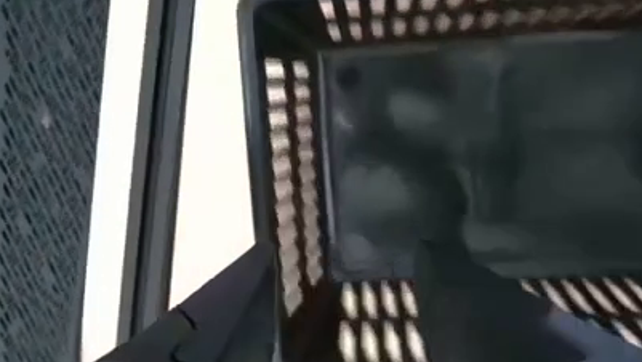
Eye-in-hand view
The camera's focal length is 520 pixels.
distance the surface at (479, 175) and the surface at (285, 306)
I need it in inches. 3.4 inches.
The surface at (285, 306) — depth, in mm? 153 millimetres.
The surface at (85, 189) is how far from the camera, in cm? 54.1 centimetres.
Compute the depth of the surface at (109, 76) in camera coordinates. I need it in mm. 227 millimetres.
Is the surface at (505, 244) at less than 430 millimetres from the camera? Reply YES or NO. YES.
